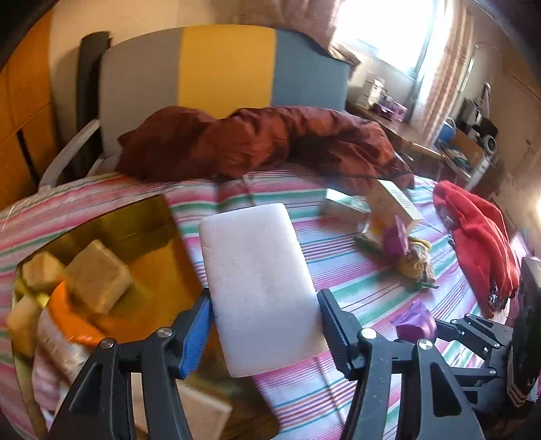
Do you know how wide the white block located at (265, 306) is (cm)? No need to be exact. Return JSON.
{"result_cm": 6}
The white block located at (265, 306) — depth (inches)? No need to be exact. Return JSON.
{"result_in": 4}
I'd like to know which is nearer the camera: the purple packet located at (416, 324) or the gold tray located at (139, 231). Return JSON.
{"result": "purple packet"}
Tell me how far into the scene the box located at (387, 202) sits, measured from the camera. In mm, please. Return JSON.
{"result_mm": 301}
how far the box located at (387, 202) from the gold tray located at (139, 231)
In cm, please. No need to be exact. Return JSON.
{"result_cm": 38}
